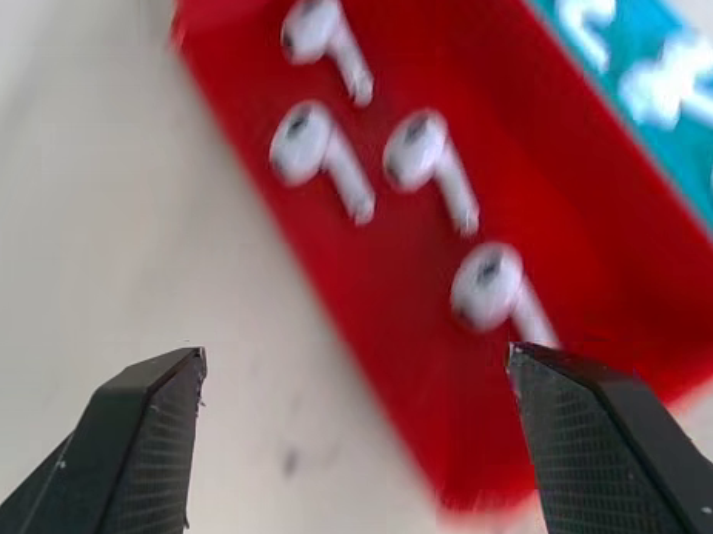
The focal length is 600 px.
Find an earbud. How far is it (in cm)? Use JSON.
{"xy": [314, 28], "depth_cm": 16.4}
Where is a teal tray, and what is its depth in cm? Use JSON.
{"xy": [639, 10], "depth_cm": 18.9}
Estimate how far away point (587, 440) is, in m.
0.07
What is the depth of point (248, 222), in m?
0.16
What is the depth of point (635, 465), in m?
0.07
